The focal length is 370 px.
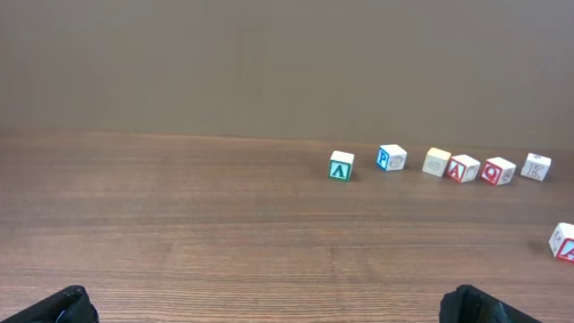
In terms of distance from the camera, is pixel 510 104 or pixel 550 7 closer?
pixel 550 7

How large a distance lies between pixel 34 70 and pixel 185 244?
1.251ft

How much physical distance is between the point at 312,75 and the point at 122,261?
0.380 metres

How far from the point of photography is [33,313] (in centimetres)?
7.2

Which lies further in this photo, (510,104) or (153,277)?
(510,104)

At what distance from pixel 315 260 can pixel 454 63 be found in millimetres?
409

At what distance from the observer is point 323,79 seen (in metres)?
0.580

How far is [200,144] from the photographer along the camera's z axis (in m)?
0.574

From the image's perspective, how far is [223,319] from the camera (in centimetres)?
29.3

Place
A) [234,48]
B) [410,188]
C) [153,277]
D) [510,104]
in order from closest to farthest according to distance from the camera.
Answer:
[153,277], [410,188], [234,48], [510,104]

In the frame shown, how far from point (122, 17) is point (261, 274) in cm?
40.5

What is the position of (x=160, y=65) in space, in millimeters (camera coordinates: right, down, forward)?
(-188, -142, 546)

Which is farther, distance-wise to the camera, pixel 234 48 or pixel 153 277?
pixel 234 48

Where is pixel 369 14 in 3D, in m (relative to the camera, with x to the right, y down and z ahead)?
(0.118, -0.212, 0.544)

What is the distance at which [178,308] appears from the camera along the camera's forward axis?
298 mm

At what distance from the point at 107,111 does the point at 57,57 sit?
0.326 feet

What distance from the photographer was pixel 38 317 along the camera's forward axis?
7.2 cm

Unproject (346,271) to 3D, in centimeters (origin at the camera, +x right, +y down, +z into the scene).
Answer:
(5.7, 10.6, 35.5)

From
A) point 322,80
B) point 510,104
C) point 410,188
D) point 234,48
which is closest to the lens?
point 410,188

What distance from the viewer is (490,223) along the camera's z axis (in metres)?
0.450

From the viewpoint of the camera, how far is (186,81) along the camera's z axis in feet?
1.840

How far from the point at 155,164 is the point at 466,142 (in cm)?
51.6

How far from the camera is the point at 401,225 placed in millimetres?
431
